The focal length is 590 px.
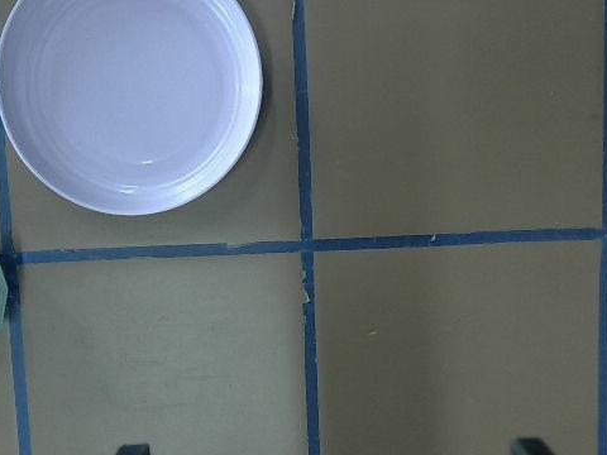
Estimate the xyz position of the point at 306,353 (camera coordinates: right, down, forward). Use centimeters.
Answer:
(0.3, 10.3, 47.8)

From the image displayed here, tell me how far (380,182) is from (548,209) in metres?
0.135

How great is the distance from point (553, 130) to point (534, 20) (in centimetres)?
8.6

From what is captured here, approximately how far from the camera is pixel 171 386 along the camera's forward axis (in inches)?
18.81

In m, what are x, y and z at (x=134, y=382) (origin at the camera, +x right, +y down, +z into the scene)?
(-0.140, 0.128, 0.477)

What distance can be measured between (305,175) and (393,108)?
8.7 cm

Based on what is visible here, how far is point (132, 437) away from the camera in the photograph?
18.91 inches

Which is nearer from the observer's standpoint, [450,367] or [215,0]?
[215,0]

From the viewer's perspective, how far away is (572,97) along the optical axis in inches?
18.50

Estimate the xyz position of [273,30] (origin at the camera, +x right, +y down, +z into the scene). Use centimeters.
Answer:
(-2.3, -15.3, 46.2)

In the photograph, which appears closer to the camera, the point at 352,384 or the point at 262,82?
the point at 262,82

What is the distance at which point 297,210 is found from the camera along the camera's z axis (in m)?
0.471

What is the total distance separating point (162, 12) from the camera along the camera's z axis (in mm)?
456

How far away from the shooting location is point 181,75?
1.506 feet

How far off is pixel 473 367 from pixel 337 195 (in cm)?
18.0

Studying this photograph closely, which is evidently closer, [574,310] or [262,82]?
[262,82]

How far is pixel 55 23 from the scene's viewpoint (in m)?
0.447

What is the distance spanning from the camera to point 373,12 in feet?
1.518

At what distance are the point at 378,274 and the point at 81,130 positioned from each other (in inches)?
10.32

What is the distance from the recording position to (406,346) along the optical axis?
47.9 centimetres

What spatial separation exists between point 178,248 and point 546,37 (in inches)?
13.10
